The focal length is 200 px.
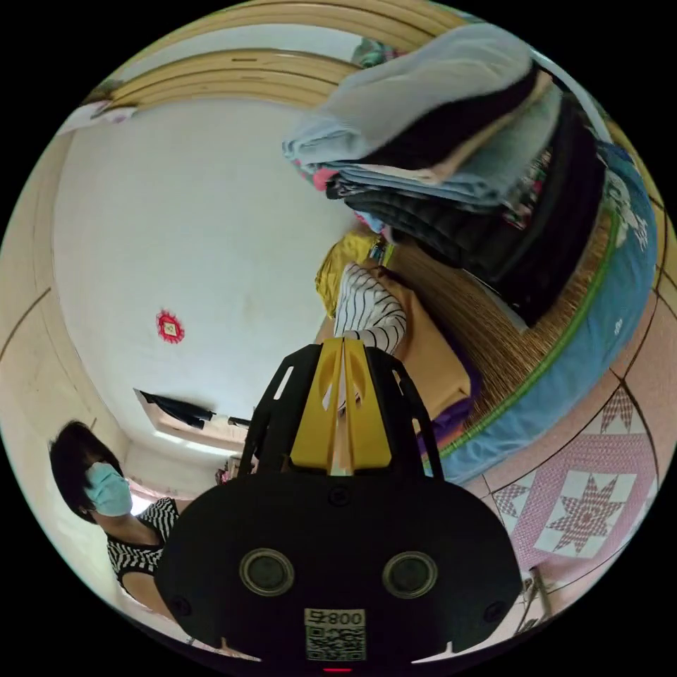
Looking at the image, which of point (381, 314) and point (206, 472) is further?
point (206, 472)

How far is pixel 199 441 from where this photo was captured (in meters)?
2.387

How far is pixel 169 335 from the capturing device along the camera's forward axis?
1.208 metres

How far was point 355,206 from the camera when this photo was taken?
404 millimetres

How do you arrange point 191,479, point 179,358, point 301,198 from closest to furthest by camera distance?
point 301,198
point 179,358
point 191,479

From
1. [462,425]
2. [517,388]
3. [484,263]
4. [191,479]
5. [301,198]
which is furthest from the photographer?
[191,479]

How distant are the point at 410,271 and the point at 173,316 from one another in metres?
1.546

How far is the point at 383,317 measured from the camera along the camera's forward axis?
1.208ft

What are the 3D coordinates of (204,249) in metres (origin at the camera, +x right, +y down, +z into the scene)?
(-0.796, -0.554, 0.911)

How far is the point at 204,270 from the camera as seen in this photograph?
38.90 inches

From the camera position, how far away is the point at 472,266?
0.188 m

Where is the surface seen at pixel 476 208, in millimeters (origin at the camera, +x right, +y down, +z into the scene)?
(132, -133, 139)

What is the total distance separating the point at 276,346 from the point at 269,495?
1.459 m

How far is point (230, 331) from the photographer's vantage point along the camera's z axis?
4.224 feet

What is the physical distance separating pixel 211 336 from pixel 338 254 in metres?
1.089

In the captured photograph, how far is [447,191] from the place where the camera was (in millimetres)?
151

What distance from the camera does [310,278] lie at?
113.5cm

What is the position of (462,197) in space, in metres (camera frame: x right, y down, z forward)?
(0.118, -0.145, 0.140)

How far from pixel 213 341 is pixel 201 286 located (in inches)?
17.52

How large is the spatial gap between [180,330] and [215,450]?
2.416 metres

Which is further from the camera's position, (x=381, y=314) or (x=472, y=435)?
(x=381, y=314)

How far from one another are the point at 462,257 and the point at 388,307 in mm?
176
